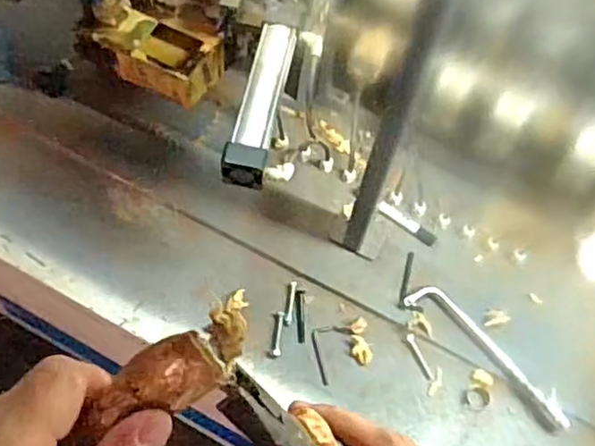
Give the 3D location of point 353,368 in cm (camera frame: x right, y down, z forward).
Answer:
(7.6, 19.9, 90.5)

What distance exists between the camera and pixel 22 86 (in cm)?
106.8

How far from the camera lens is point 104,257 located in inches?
37.99

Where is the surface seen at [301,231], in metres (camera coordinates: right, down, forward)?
(0.005, 0.013, 1.015)

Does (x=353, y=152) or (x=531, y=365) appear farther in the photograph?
(x=353, y=152)

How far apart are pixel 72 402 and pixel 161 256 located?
74.7cm

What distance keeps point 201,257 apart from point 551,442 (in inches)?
21.43

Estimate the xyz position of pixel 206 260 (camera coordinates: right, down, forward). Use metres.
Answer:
(-0.139, 0.057, 0.997)

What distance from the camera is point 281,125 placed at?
1065 millimetres

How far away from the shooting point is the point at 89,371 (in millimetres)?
262

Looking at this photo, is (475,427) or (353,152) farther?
(353,152)

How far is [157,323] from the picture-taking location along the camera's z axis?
918 millimetres

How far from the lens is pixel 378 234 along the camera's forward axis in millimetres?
993

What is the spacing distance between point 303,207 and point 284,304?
0.157 meters

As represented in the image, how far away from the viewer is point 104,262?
96.1 centimetres

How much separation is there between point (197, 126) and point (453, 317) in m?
0.492

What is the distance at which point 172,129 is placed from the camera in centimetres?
105.7

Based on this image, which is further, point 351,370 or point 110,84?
point 110,84

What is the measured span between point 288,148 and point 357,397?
1.316ft

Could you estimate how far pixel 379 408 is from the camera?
2.936 feet

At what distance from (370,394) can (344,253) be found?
0.212 metres
